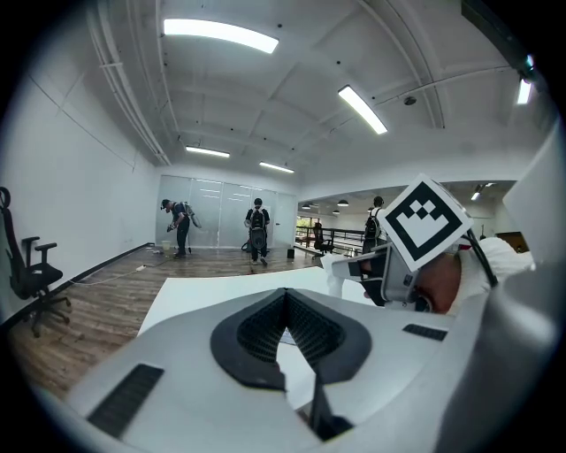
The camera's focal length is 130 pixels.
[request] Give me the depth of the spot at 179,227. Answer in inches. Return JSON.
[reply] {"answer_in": 122.0}
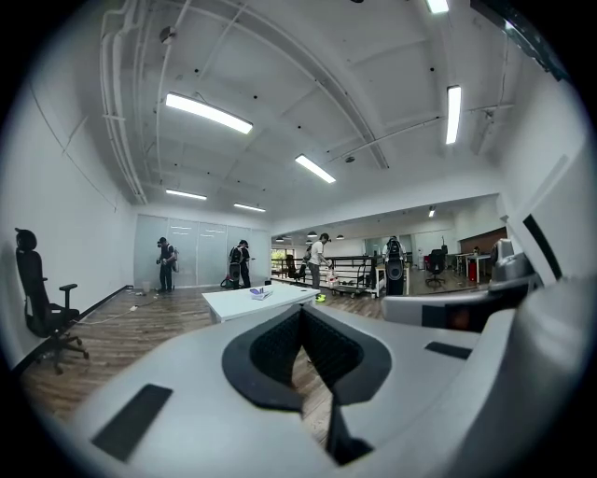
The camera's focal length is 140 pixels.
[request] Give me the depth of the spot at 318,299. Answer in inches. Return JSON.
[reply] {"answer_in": 128.5}
